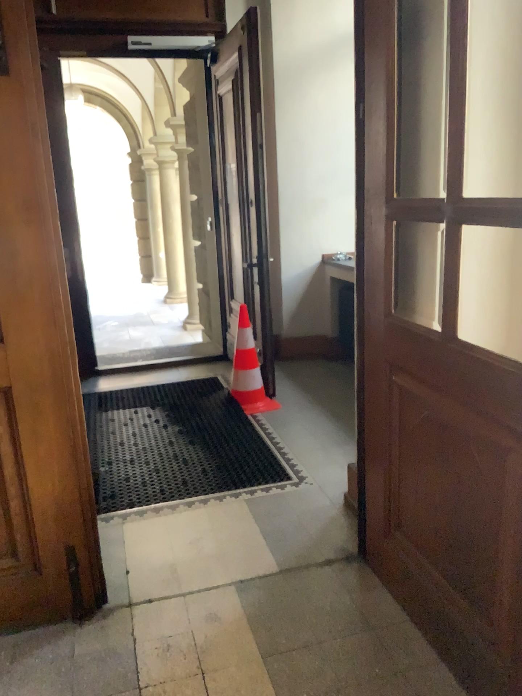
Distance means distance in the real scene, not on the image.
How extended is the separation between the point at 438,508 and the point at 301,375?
3066 mm

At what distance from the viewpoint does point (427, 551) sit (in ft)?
6.17

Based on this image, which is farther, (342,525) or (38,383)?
(342,525)

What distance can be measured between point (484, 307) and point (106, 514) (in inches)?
75.6

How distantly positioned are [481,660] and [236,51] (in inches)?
155

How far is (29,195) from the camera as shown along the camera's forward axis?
1.79 meters

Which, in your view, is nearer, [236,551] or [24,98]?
[24,98]

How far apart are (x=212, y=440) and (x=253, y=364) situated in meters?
0.77

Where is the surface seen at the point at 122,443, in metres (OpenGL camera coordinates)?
(-0.86, -0.64, -3.66)

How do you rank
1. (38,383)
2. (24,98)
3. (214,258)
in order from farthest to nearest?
(214,258)
(38,383)
(24,98)

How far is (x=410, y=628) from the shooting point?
2000 mm

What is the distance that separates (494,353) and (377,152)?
0.89 meters

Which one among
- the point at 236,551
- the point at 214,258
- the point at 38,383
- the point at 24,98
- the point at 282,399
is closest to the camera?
the point at 24,98

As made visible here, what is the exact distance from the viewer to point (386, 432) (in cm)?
211

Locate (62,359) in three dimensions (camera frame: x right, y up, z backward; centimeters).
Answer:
(-64, -6, -190)

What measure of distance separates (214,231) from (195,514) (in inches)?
104

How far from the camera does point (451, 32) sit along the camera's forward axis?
145cm

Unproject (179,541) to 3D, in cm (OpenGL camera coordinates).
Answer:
(-36, -89, -258)

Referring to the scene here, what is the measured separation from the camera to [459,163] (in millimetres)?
1560

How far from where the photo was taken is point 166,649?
1.97 meters

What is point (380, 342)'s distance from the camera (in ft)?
6.82

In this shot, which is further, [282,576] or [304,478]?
[304,478]

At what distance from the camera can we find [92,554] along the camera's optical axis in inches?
84.4
